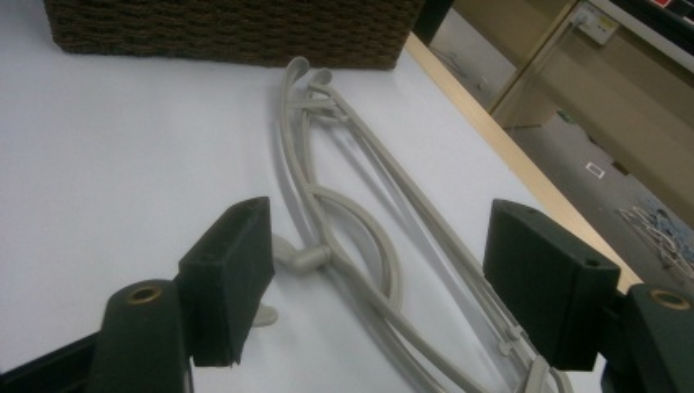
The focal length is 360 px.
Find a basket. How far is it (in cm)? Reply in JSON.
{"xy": [346, 33], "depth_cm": 42.0}
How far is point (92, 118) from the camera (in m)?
0.281
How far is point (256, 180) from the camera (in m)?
0.295
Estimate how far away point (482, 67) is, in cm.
236.0
